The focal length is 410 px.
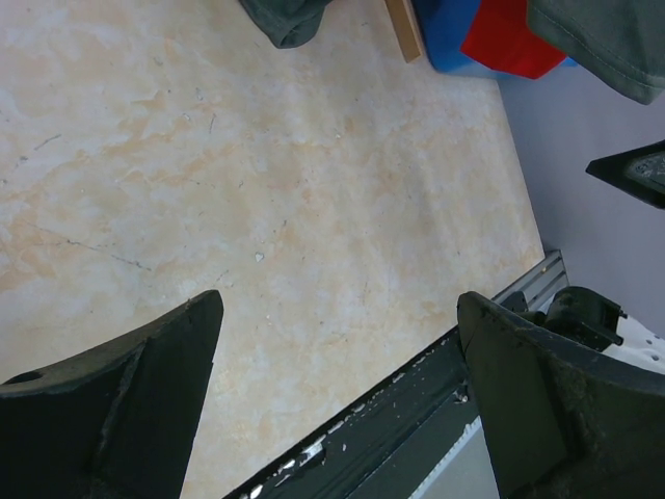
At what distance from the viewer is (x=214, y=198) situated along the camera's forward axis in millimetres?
336

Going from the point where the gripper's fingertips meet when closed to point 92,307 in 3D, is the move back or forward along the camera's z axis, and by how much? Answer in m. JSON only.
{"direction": "forward", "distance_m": 0.117}

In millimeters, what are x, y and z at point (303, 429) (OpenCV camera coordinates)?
(-30, 160, 359)

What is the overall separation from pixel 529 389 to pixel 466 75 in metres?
0.656

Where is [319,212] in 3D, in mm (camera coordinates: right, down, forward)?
(-18, -38, 410)

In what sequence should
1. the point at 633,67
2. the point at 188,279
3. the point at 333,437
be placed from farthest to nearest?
the point at 333,437 > the point at 188,279 > the point at 633,67

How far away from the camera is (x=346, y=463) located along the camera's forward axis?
38.1 centimetres

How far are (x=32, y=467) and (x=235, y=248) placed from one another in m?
0.284

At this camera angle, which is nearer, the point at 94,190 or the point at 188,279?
the point at 94,190

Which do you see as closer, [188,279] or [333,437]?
[188,279]

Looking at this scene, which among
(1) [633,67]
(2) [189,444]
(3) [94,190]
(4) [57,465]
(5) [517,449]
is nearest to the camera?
(4) [57,465]

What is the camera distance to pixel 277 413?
0.344m

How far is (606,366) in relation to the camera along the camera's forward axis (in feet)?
0.269

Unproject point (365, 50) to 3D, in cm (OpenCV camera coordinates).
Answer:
(3.4, -24.6, 49.7)

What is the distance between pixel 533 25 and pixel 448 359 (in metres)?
0.377

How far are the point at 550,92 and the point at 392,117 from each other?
38.3cm

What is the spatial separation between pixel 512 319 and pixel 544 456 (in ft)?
0.122

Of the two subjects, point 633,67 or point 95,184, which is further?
point 95,184

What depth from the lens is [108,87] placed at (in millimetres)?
293

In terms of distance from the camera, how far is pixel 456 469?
0.483m

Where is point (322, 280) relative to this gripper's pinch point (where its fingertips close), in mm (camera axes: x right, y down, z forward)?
(-16, 10, 250)

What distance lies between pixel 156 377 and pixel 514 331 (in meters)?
0.091

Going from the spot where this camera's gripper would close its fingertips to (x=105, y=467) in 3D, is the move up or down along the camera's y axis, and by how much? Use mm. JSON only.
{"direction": "down", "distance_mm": 23}

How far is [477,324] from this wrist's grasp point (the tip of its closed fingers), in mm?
48

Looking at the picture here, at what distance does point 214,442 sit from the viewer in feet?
1.003

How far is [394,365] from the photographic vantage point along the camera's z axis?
0.448 metres

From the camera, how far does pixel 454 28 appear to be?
21.49 inches
